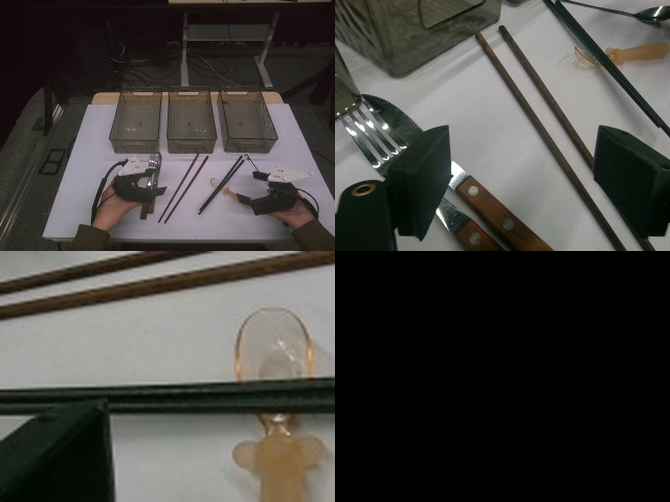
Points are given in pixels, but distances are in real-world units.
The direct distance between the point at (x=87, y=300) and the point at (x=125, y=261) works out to 1.1 inches.
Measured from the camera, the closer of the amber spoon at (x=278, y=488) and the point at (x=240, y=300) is the amber spoon at (x=278, y=488).
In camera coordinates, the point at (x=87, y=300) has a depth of 9.5 inches.
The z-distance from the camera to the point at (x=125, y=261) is 9.9 inches.
